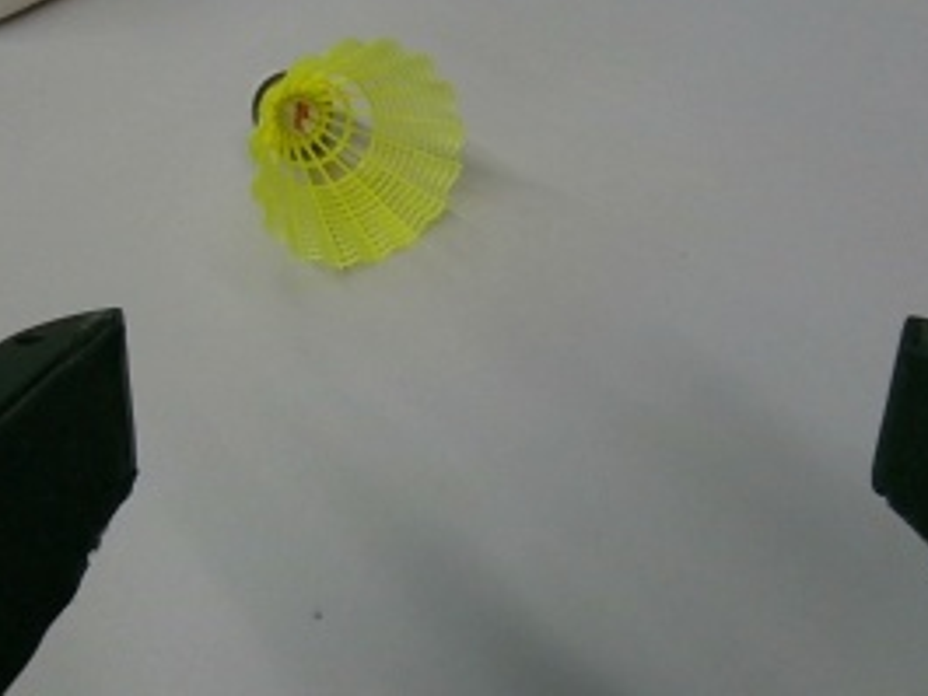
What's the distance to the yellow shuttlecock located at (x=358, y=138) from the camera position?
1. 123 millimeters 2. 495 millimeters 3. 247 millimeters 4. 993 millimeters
3
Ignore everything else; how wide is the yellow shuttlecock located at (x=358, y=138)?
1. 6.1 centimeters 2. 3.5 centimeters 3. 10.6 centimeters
1
